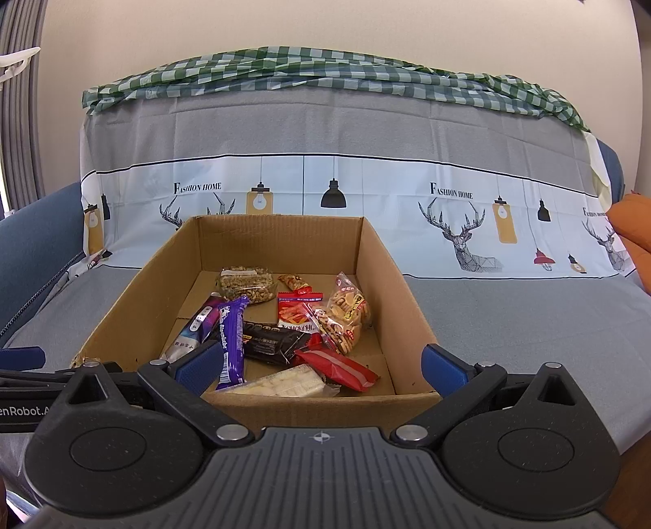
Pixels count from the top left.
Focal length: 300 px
Depth estimate for the spot at pixel [367, 107], please.
I'd estimate 66.0cm.
What's the depth of the spot at pixel [247, 182] in this frame?
66.8cm.
I want to know how far the spot at pixel [298, 399] is from the camera.
The depth is 17.4cm.
Give me the range from the camera to the spot at pixel [167, 148].
About 63.1cm.
Report the point-to-point distance between the spot at pixel [362, 118] and the spot at pixel [190, 44].
Looks like 58.9cm.
Can you tell how far the spot at pixel [472, 179] is from the camera?
Estimated at 69.8cm.
40cm: is the spot at pixel [362, 118] farther than that from the camera?
Yes.
